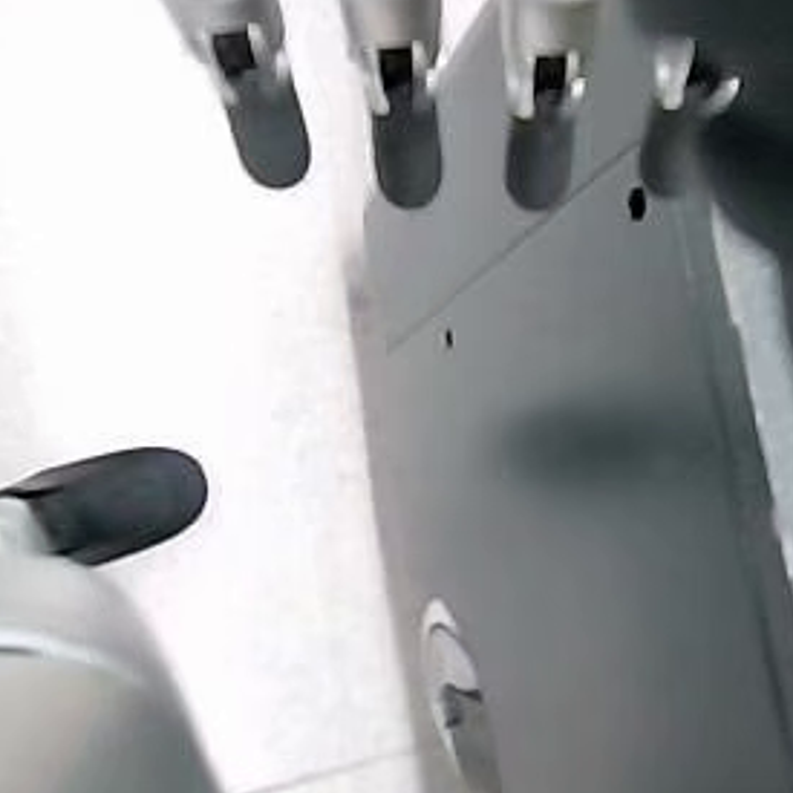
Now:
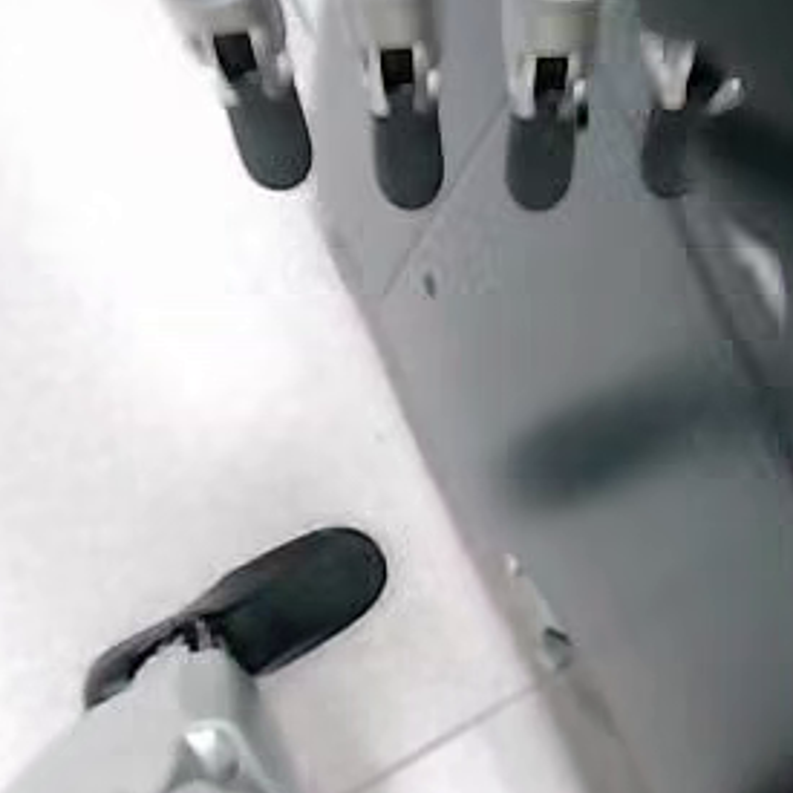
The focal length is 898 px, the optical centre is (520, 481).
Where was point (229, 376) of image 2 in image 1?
[227, 385]
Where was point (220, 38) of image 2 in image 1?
on the gripper
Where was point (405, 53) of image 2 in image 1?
on the gripper
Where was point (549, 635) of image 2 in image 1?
[452, 693]
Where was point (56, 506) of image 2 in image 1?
[30, 450]
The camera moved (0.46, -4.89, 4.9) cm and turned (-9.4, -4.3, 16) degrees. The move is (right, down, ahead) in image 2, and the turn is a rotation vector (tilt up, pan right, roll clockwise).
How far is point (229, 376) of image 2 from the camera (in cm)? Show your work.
Same point in image 1: (227, 385)
Lens distortion: small
With the camera's turn undone = (227, 385) rotated by (9.4, 4.3, -16) degrees = (258, 314)
Parallax in y = 314 − 376 = -62 px
Pixels from centre = 314 − 481 = -167 px
Depth = (focal length × move down − pixels from centre × move ahead) ÷ parallax = (898 × (-4.89) − (-167) × 4.9) ÷ (-62) = (-4391.22 − (-818.3)) ÷ (-62) = -3572.92 ÷ (-62) = 57.6 cm
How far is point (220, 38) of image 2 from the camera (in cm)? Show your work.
Same point in image 1: it moves with the camera, so can't triangulate
Depth by eye ≈ 13.9 cm
